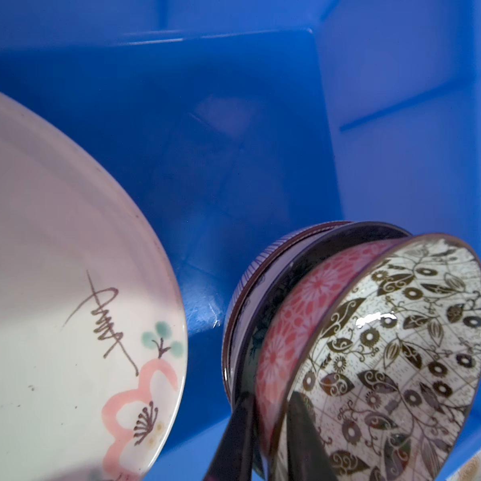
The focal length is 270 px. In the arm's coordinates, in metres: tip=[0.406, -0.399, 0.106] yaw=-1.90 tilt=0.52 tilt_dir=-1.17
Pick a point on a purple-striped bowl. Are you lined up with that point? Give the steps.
Purple-striped bowl: at (261, 266)
Going straight down, the gripper lands at: (217, 320)
Error right in the image ~ 0.007 m
Error up in the image ~ 0.042 m
Image right, in the arm's axes = (cos(yaw), sin(yaw)) = (cos(-1.90), sin(-1.90)) = (-0.323, -0.946)
Image up, in the arm's axes = (-sin(yaw), cos(yaw)) = (0.946, -0.323)
Move = error right * image right + error up * image up = 0.007 * (-0.323, -0.946) + 0.042 * (0.946, -0.323) = (0.037, -0.020) m
Goal = tip + move = (0.406, -0.399) + (0.037, -0.020) = (0.443, -0.419) m
Distance to move = sqrt(0.037**2 + (-0.020)**2) = 0.042 m
Lined up (within 0.02 m)? 0.042 >= 0.02, so no
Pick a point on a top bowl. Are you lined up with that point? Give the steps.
Top bowl: at (390, 354)
Going straight down, the gripper lands at: (217, 320)
Error right in the image ~ 0.084 m
Error up in the image ~ -0.009 m
Image right, in the arm's axes = (cos(yaw), sin(yaw)) = (cos(-1.90), sin(-1.90)) = (-0.323, -0.946)
Image up, in the arm's axes = (-sin(yaw), cos(yaw)) = (0.946, -0.323)
Move = error right * image right + error up * image up = 0.084 * (-0.323, -0.946) + (-0.009) * (0.946, -0.323) = (-0.036, -0.077) m
Goal = tip + move = (0.406, -0.399) + (-0.036, -0.077) = (0.370, -0.476) m
Distance to move = sqrt((-0.036)**2 + (-0.077)**2) = 0.085 m
Lined up (within 0.02 m)? 0.085 >= 0.02, so no
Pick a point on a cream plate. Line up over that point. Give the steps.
Cream plate: at (3, 250)
Going straight down, the gripper lands at: (217, 320)
Error right in the image ~ -0.090 m
Error up in the image ~ 0.050 m
Image right, in the arm's axes = (cos(yaw), sin(yaw)) = (cos(-1.90), sin(-1.90)) = (-0.323, -0.946)
Image up, in the arm's axes = (-sin(yaw), cos(yaw)) = (0.946, -0.323)
Move = error right * image right + error up * image up = -0.090 * (-0.323, -0.946) + 0.050 * (0.946, -0.323) = (0.076, 0.069) m
Goal = tip + move = (0.406, -0.399) + (0.076, 0.069) = (0.482, -0.330) m
Distance to move = sqrt(0.076**2 + 0.069**2) = 0.103 m
Lined up already (within 0.02 m)? 0.103 >= 0.02, so no
